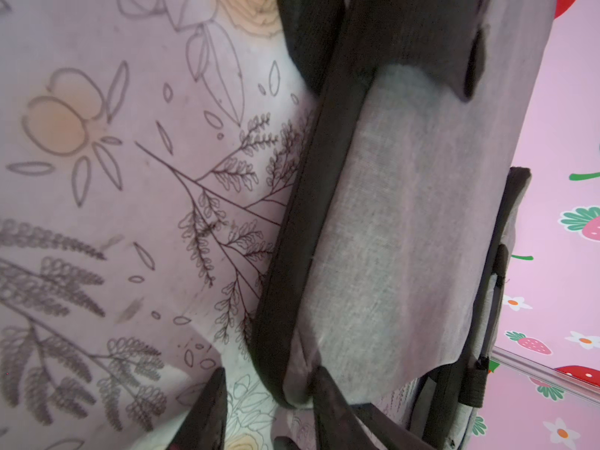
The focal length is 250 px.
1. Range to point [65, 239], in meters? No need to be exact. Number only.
0.05
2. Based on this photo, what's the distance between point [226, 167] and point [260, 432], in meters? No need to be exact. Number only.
0.11
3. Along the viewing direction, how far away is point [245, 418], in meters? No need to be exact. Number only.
0.11
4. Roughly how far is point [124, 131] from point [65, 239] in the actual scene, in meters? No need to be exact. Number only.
0.03
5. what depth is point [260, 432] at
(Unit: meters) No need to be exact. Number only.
0.11
